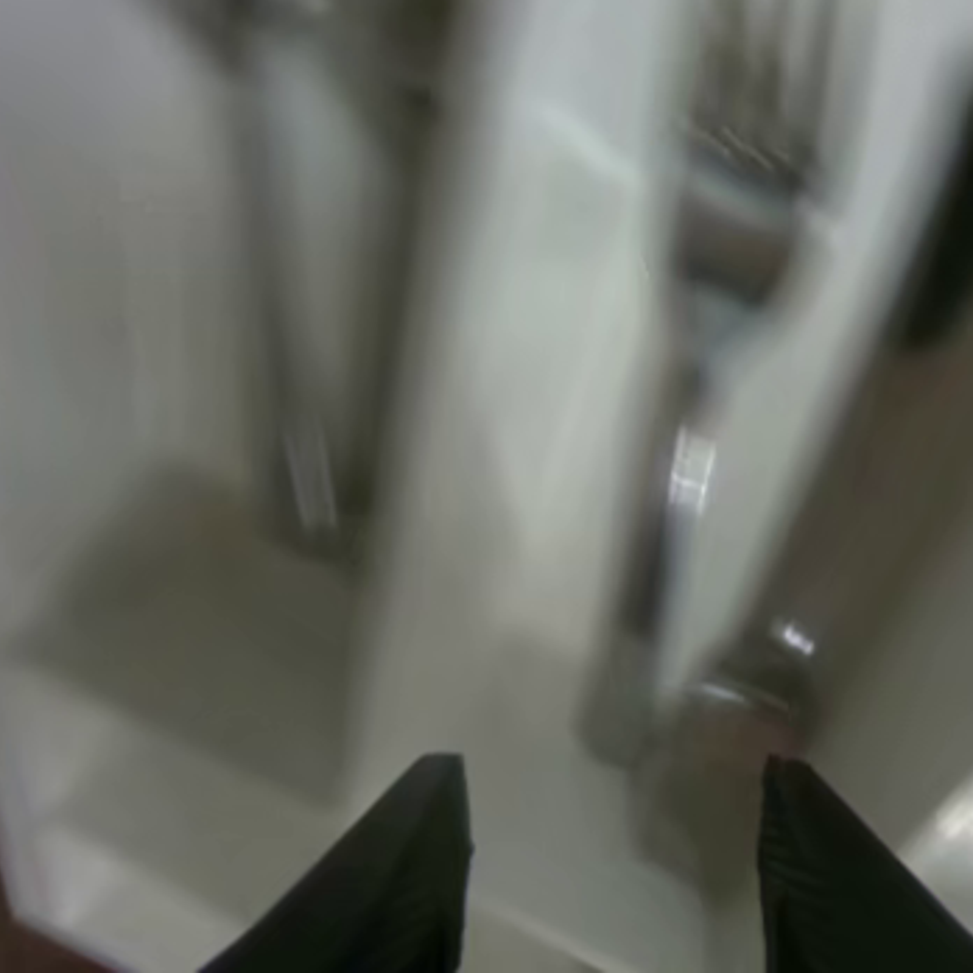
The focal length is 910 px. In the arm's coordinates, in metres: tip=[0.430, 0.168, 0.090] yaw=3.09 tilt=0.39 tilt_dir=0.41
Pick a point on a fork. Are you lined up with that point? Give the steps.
Fork: at (756, 166)
Going straight down, the gripper lands at: (778, 386)
Gap right in the picture ~ -0.008 m
Gap up in the picture ~ 0.040 m
Picture right, in the arm's axes = (cos(yaw), sin(yaw)) = (cos(3.09), sin(3.09)) = (-0.999, 0.052)
Picture up, in the arm's axes = (-sin(yaw), cos(yaw)) = (-0.052, -0.999)
Move = gap right * picture right + gap up * picture up = -0.008 * (-0.999, 0.052) + 0.040 * (-0.052, -0.999) = (0.006, -0.040) m
Target = tip + move = (0.430, 0.168) + (0.006, -0.040) = (0.436, 0.128) m
Distance to move = sqrt(0.006**2 + (-0.040)**2) = 0.040 m
Lined up (within 0.02 m)? 0.040 >= 0.02, so no
